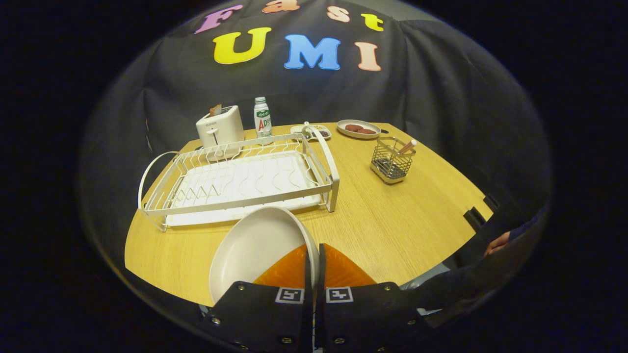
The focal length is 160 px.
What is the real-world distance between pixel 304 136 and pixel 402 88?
38.91 inches

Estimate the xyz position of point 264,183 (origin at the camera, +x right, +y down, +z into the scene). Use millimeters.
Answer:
(-125, 2, 362)

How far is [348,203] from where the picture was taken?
0.322 metres

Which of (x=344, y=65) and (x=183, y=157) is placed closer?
(x=183, y=157)

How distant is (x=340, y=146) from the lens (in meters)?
0.567

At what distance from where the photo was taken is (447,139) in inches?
29.18

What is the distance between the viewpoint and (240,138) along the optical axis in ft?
1.565

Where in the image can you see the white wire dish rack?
(236, 182)

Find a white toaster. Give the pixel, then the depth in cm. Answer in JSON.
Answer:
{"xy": [219, 126], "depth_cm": 37.3}

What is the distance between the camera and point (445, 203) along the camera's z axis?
29.9cm

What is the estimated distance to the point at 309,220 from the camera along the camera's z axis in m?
0.287

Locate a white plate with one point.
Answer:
(253, 248)

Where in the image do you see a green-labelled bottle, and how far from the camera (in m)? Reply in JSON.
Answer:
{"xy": [262, 118], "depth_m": 0.459}

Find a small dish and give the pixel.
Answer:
(310, 132)

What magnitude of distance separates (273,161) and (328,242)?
0.298m

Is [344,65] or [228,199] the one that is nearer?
[228,199]

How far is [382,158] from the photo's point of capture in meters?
0.405

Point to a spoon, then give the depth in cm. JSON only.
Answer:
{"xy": [406, 146], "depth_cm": 28.9}

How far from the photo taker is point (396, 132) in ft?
2.399

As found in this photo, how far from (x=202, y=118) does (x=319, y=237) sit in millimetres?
509

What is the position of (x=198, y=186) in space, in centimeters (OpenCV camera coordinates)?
(-31.6, 1.1, 34.0)

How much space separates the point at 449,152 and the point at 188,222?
1270 millimetres
